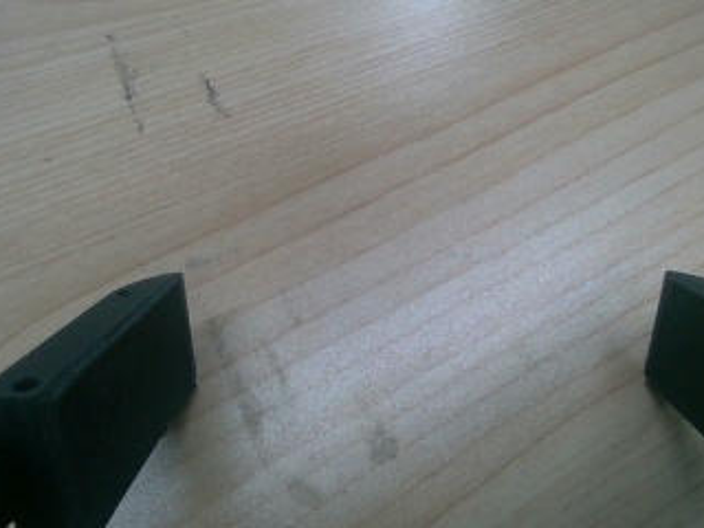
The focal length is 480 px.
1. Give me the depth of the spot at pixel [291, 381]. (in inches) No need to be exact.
Somewhere near 4 inches.
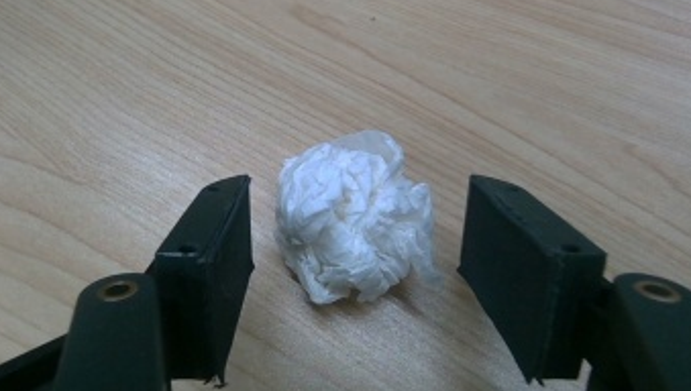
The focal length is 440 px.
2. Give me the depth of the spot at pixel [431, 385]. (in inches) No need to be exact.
Somewhere near 4 inches.
